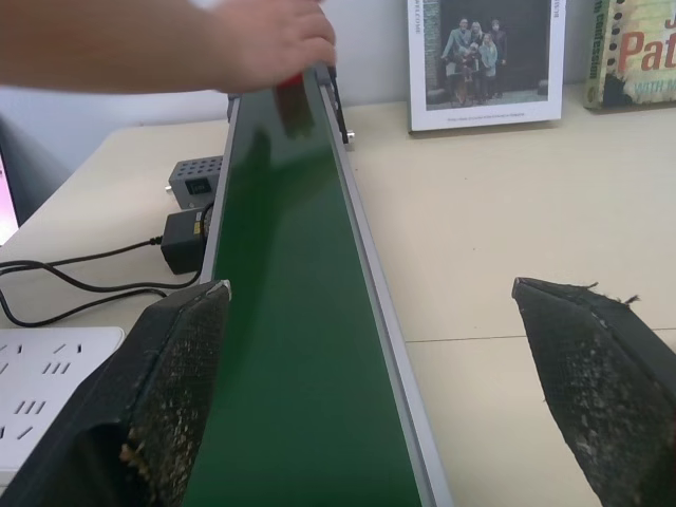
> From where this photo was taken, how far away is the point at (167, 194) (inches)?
18
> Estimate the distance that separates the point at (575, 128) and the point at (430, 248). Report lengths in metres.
0.27
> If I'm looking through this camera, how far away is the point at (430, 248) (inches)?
13
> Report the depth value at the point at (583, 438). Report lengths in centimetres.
8
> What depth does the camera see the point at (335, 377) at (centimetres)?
17
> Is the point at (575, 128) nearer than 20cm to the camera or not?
no
